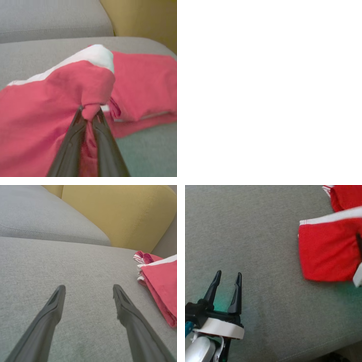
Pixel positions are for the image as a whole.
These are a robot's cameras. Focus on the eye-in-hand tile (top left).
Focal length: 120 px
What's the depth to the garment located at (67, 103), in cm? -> roughly 10.9 centimeters
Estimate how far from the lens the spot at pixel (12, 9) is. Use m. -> roughly 0.488 meters
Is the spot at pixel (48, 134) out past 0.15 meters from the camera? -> no
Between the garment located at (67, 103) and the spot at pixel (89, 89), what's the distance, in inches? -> roughly 1.1 inches
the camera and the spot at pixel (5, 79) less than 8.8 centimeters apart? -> no
